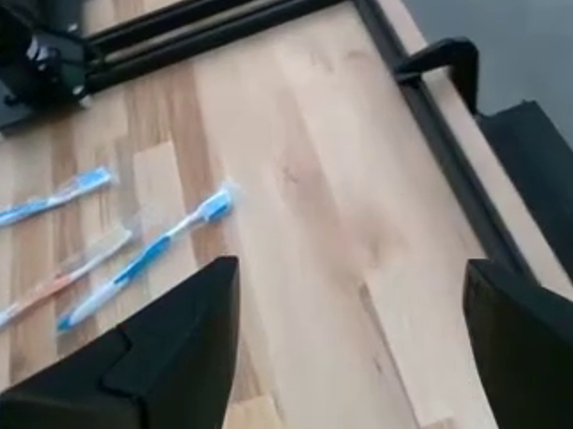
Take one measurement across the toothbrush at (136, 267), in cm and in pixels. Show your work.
Actual span ≈ 18.6 cm
Edge pixels: (59, 329), (232, 193)
Span in the image = √((232 − 59)² + (329 − 193)²) = 220 px
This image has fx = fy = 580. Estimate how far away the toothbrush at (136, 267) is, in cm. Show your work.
Distance from the camera = focal length × actual span ÷ span in the image = 580 × 18.6 ÷ 220 = 49.0 cm
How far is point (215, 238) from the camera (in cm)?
50.6
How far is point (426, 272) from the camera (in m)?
0.450
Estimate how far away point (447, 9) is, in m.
1.795
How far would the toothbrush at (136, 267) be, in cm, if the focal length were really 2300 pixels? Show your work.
Distance from the camera = focal length × actual span ÷ span in the image = 2300 × 18.6 ÷ 220 = 194.5 cm
